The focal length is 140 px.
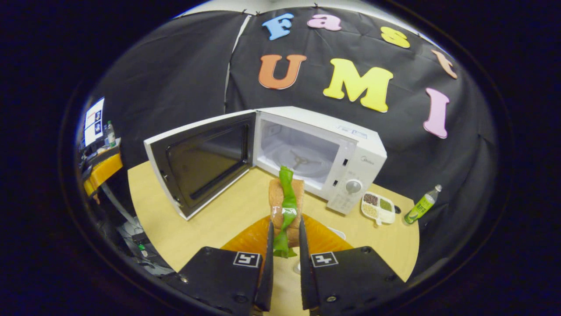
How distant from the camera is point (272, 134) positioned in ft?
1.895

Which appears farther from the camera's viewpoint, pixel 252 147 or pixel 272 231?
pixel 252 147

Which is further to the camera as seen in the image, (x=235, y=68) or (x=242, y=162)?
(x=235, y=68)

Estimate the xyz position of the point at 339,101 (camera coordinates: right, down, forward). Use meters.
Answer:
(0.291, -0.350, 0.623)

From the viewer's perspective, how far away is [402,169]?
0.568 meters

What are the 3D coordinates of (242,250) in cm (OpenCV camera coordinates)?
(-2.8, 6.9, 7.5)

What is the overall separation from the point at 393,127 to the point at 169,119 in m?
1.396

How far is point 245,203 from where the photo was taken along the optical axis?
0.403 meters

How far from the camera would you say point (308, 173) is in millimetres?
510

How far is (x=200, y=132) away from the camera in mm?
289

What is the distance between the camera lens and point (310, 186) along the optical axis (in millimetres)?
460

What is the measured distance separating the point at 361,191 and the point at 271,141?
412mm

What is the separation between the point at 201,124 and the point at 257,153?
0.936ft

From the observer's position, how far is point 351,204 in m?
0.371

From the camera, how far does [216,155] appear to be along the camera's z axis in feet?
1.226

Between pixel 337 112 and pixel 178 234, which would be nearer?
pixel 178 234

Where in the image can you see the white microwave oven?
(324,153)

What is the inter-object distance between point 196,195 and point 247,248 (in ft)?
1.092
